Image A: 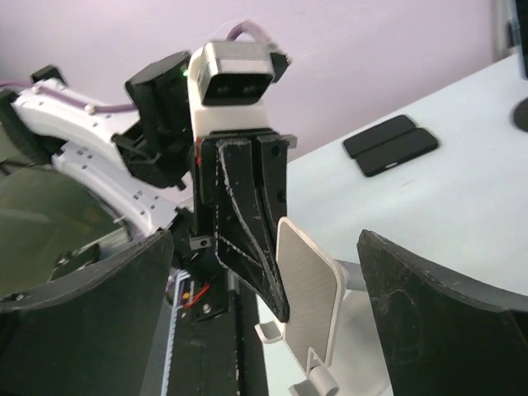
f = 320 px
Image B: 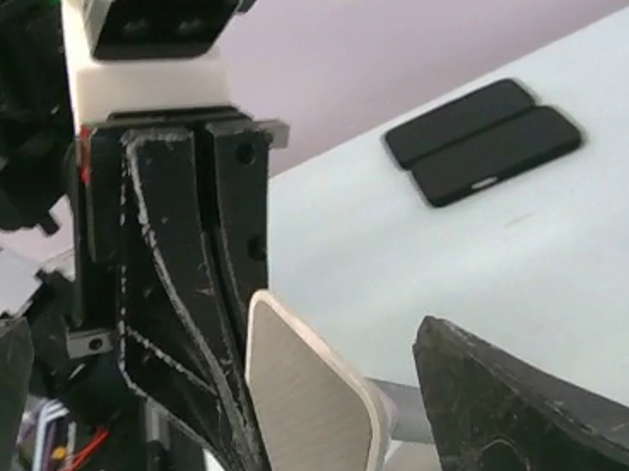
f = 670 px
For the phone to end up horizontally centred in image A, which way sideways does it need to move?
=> left
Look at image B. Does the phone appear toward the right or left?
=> right
